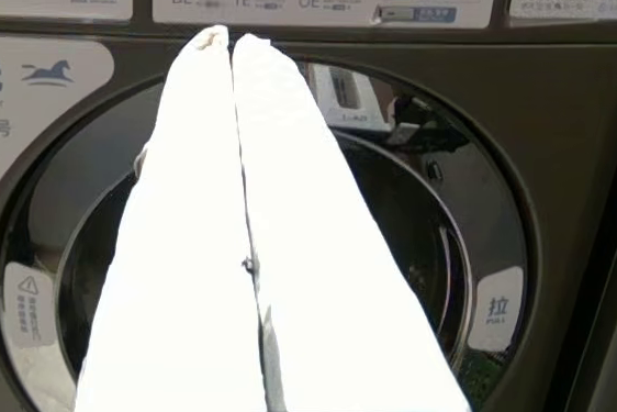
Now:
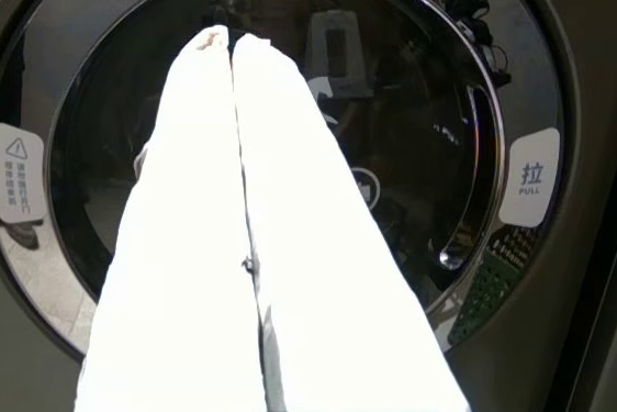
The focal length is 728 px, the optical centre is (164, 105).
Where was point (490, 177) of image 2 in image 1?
[459, 307]
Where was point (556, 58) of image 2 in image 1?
[518, 209]
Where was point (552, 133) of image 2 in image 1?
[516, 271]
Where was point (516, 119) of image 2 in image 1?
[483, 259]
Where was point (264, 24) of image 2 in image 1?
hidden
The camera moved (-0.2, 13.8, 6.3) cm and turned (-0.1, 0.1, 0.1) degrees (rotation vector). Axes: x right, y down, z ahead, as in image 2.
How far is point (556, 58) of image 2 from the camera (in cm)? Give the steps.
Match in image 1: (518, 209)
Lens distortion: small
Corrected for the turn = (518, 209) rotated by (0.1, -0.1, -0.1) degrees = (517, 207)
Parallax in y = 207 - 58 = 149 px
Pixels from centre = 207 - 105 = 102 px
Depth = (focal length * move down - pixels from centre * move ahead) / parallax = (728 * 13.8 - 102 * 6.3) / 149 = (10046.4 - 642.6) / 149 = 9403.8 / 149 = 63.1 cm
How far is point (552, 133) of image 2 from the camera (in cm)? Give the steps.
Match in image 1: (516, 271)
Lens distortion: small
Corrected for the turn = (516, 271) rotated by (0.1, -0.1, -0.1) degrees = (515, 269)
Parallax in y = 269 - 133 = 136 px
Pixels from centre = 269 - 105 = 164 px
Depth = (focal length * move down - pixels from centre * move ahead) / parallax = (728 * 13.8 - 164 * 6.3) / 136 = (10046.4 - 1033.2) / 136 = 9013.2 / 136 = 66.3 cm
